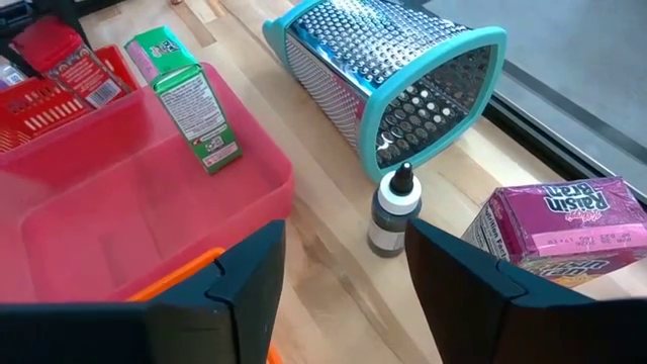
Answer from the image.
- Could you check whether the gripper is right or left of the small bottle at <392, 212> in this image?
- Left
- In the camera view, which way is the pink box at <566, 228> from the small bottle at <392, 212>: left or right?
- Right
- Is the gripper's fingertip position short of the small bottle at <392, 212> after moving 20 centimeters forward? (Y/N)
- N
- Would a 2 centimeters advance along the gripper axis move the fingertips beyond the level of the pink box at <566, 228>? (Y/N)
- N
